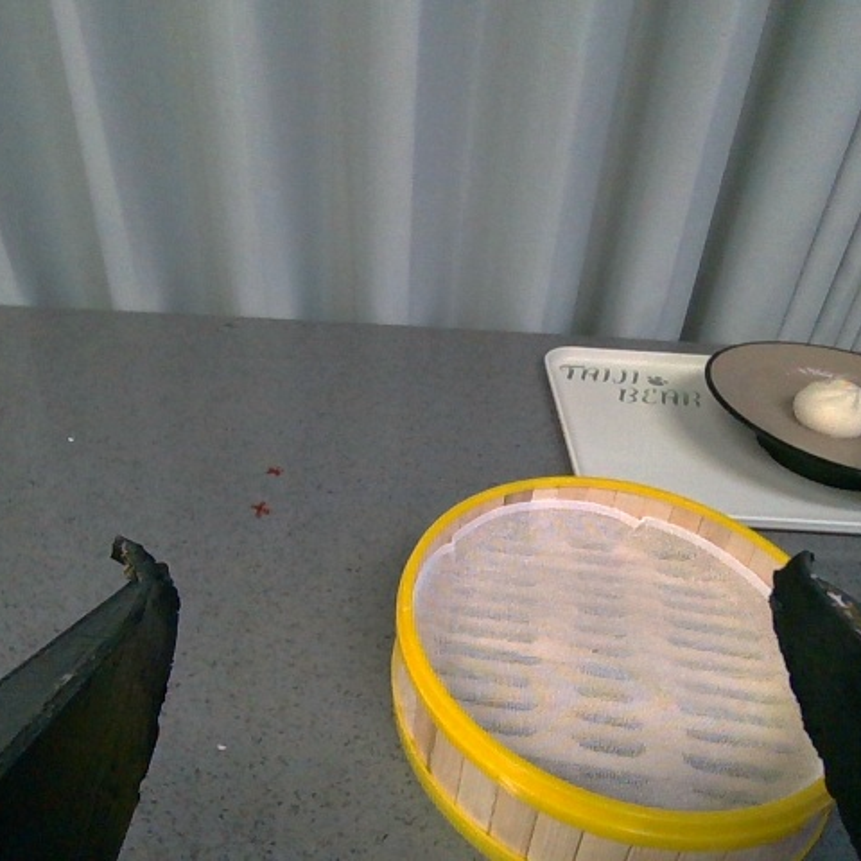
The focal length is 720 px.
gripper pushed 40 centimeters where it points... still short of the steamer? Nope
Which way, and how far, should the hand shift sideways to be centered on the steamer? Right 9 centimeters
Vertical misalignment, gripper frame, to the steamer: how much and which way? Down 22 centimeters
